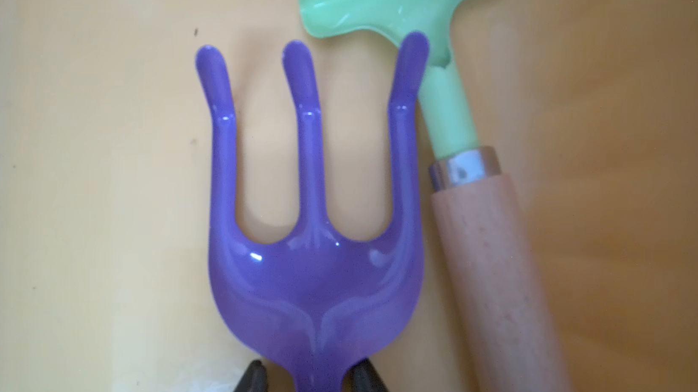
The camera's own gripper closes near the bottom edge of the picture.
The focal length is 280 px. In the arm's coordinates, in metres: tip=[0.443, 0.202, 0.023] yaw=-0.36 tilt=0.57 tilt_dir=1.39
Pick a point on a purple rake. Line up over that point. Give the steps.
Purple rake: at (313, 281)
Spot straight below the gripper: (316, 377)
Error right in the picture ~ -0.001 m
Error up in the picture ~ 0.031 m
Picture right, in the arm's axes = (cos(yaw), sin(yaw)) = (cos(-0.36), sin(-0.36)) = (0.936, -0.352)
Picture up, in the arm's axes = (-sin(yaw), cos(yaw)) = (0.352, 0.936)
Move = error right * picture right + error up * picture up = -0.001 * (0.936, -0.352) + 0.031 * (0.352, 0.936) = (0.010, 0.029) m
New position = tip + move = (0.443, 0.202) + (0.010, 0.029) = (0.453, 0.231) m
Length of the move = sqrt(0.010**2 + 0.029**2) = 0.031 m
Lined up before the move (within 0.02 m)? 0.031 >= 0.02, so no
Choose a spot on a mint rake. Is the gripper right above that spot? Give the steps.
Mint rake: at (494, 293)
Spot straight below the gripper: (316, 377)
Error right in the picture ~ 0.051 m
Error up in the picture ~ 0.030 m
Picture right, in the arm's axes = (cos(yaw), sin(yaw)) = (cos(-0.36), sin(-0.36)) = (0.936, -0.352)
Picture up, in the arm's axes = (-sin(yaw), cos(yaw)) = (0.352, 0.936)
Move = error right * picture right + error up * picture up = 0.051 * (0.936, -0.352) + 0.030 * (0.352, 0.936) = (0.058, 0.010) m
New position = tip + move = (0.443, 0.202) + (0.058, 0.010) = (0.501, 0.212) m
Length of the move = sqrt(0.058**2 + 0.010**2) = 0.059 m
Lined up (within 0.02 m)? 0.059 >= 0.02, so no
